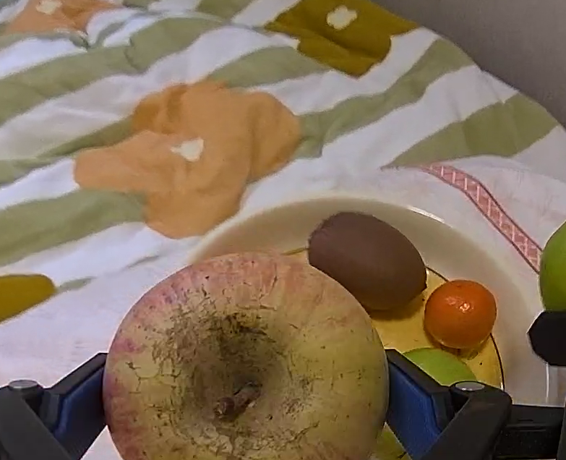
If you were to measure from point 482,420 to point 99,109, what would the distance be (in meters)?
0.688

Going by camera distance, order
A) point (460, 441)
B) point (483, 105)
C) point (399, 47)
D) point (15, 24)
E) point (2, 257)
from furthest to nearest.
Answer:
point (15, 24), point (399, 47), point (483, 105), point (2, 257), point (460, 441)

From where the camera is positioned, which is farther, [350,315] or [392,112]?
[392,112]

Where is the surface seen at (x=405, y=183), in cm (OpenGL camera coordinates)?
(8.6, 3.3, -37.1)

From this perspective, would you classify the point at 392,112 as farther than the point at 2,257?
Yes

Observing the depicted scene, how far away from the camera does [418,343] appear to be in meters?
0.274

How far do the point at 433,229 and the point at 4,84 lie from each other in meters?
0.643

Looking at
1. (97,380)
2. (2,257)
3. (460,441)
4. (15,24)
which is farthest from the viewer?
(15,24)

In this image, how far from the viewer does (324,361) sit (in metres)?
0.119

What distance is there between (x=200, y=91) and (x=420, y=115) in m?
0.295

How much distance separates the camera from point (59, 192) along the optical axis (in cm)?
59.3

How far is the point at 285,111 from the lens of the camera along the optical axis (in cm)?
68.7

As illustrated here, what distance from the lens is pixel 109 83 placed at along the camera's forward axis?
27.65 inches

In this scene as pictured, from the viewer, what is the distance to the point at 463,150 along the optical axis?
0.624 meters

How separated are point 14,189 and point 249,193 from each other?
0.286m

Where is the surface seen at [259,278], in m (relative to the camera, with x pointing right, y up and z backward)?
(-0.006, -0.011, -0.126)

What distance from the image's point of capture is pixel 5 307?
0.496m

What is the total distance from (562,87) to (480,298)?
2.547 ft

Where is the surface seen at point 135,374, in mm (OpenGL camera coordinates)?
(-33, -33, -117)

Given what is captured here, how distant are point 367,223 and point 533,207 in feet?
0.468

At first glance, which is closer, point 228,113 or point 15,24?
point 228,113

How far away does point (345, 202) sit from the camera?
12.02 inches

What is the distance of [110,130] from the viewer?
678mm
